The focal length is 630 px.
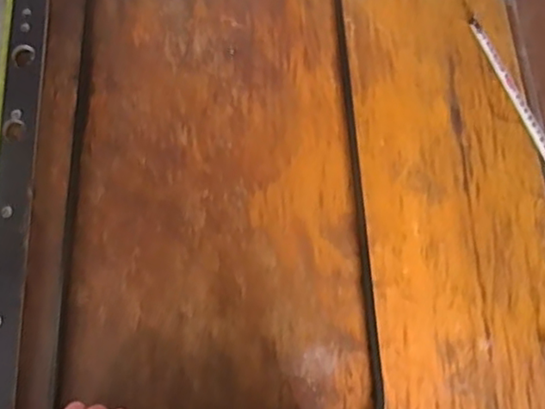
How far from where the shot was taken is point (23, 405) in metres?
0.631

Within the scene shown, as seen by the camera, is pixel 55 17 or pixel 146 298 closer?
pixel 146 298

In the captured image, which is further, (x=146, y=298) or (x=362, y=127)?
(x=362, y=127)

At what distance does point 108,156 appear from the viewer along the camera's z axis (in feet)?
2.358

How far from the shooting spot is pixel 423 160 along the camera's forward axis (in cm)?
76.1

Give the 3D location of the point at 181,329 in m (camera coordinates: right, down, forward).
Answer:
(-0.098, 0.131, 0.671)

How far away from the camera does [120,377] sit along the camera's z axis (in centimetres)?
65.1

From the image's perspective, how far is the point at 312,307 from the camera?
694 millimetres

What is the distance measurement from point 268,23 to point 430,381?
0.462 metres

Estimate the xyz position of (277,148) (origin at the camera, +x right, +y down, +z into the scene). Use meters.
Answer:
(0.005, -0.067, 0.745)

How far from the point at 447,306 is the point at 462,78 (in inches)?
11.28

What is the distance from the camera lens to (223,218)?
28.06 inches

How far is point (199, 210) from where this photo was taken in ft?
2.335

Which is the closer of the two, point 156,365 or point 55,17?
point 156,365

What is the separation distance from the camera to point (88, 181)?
2.315ft

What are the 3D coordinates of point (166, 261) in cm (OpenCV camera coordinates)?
(-11.7, 6.2, 69.2)

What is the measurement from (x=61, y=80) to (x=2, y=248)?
0.214 m

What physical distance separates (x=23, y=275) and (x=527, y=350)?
1.775 feet

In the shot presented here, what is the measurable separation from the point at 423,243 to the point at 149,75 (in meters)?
0.378

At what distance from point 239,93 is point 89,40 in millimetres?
199

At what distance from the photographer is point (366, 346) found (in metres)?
0.686
